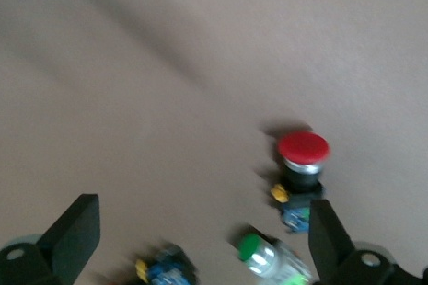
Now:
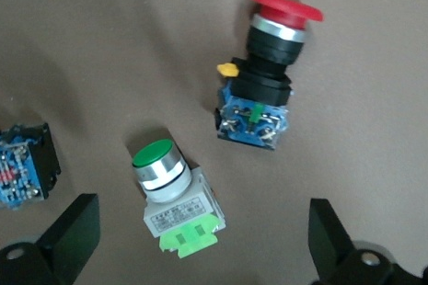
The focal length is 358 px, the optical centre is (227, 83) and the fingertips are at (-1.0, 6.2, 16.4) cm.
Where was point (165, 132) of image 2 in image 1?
[249, 227]
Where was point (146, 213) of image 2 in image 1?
[257, 284]
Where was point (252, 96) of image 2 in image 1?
[300, 205]
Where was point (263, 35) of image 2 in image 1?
[295, 173]
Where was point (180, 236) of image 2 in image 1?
out of view
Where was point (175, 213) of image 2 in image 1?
[276, 281]
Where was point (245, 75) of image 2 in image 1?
[292, 197]
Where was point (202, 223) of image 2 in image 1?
[295, 281]
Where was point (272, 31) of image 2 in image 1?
[301, 170]
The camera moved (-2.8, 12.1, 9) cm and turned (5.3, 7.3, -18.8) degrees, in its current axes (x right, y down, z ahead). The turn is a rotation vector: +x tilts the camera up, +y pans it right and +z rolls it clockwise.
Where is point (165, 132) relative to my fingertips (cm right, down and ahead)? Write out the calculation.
Match in image 1: (249, 227)
Lens distortion: small
With the camera's turn undone = (249, 227) rotated by (-5.3, -7.3, 18.8) degrees = (148, 260)
Disparity in y = 260 - 132 = 128 px
Pixels from centre = 260 - 83 = 177 px
Depth = (focal length * move down - pixels from centre * move ahead) / disparity = (358 * 12.1 - 177 * 9) / 128 = (4331.8 - 1593) / 128 = 2738.8 / 128 = 21.4 cm
Right of the camera = (x - centre x) * depth / focal length = (165 - 227) * 21.4 / 358 = -3.7 cm
Down from the camera = (y - centre y) * depth / focal length = (132 - 83) * 21.4 / 358 = 2.9 cm
Offset = (right, down, depth) - fingertips = (-3.7, 2.9, 21.4) - (-1.0, 6.2, 16.4) = (-2.7, -3.3, 5.0) cm
Between the fingers? no
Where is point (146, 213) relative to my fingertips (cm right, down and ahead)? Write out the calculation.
Match in image 1: (257, 284)
Lens distortion: small
With the camera's turn undone = (257, 284) rotated by (-5.3, -7.3, 18.8) degrees = (136, 323)
Disparity in y = 323 - 213 = 110 px
Pixels from centre = 323 - 83 = 240 px
Depth = (focal length * move down - pixels from centre * move ahead) / disparity = (358 * 12.1 - 240 * 9) / 110 = (4331.8 - 2160) / 110 = 2171.8 / 110 = 19.7 cm
Right of the camera = (x - centre x) * depth / focal length = (146 - 227) * 19.7 / 358 = -4.5 cm
Down from the camera = (y - centre y) * depth / focal length = (213 - 83) * 19.7 / 358 = 7.2 cm
Offset = (right, down, depth) - fingertips = (-4.5, 7.2, 19.7) - (-1.0, 6.2, 16.4) = (-3.5, 1.0, 3.3) cm
Between the fingers? no
